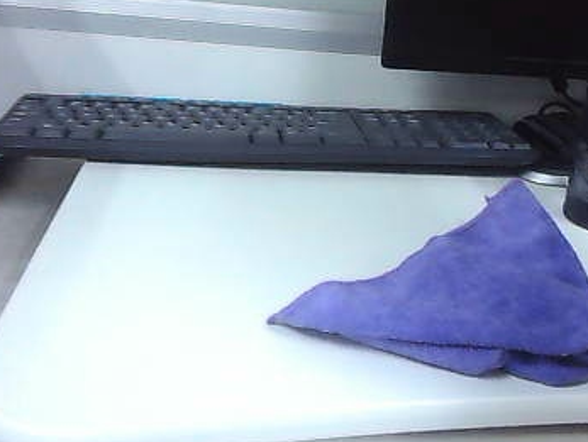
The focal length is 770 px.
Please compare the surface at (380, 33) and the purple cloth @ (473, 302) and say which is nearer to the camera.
purple cloth @ (473, 302)
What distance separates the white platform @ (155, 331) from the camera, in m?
0.394
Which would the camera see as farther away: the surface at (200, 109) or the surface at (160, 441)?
surface at (200, 109)
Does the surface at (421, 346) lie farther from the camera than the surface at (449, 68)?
No.
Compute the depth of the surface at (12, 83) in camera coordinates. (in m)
0.721
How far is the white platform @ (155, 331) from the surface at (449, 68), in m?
0.379
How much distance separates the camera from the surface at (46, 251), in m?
0.468
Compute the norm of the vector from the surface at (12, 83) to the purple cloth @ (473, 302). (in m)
0.512
